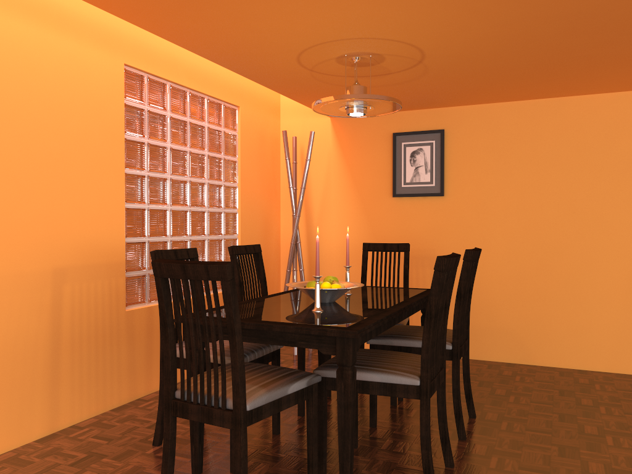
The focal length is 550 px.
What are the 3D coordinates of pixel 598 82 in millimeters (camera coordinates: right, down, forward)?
(1603, -876, 3100)

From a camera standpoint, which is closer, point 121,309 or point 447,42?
point 447,42

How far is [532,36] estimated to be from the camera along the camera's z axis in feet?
7.73

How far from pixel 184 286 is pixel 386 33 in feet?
4.66

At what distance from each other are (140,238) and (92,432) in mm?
976

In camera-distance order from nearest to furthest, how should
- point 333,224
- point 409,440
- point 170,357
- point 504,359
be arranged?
point 170,357
point 409,440
point 504,359
point 333,224

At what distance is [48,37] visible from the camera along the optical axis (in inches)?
92.1

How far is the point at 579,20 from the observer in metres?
2.17

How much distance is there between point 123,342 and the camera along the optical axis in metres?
2.75

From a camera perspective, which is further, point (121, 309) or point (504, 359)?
point (504, 359)

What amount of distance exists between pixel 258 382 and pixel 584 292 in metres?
2.54

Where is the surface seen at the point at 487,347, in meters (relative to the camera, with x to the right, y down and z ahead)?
(1.15, 0.74, 3.66)

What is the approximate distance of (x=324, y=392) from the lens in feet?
6.25

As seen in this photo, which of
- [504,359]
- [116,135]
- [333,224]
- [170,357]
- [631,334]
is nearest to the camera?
[170,357]

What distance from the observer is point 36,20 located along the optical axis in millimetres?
2284

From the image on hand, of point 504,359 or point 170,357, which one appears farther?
point 504,359

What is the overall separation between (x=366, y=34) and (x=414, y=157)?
5.24 feet

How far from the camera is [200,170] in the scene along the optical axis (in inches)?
132

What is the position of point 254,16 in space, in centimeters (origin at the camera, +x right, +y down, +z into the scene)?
(-24, -86, 213)

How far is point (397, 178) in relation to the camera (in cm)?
388

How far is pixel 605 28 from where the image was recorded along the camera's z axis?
88.7 inches

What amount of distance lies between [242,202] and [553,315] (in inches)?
85.5

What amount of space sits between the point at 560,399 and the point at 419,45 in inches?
75.6
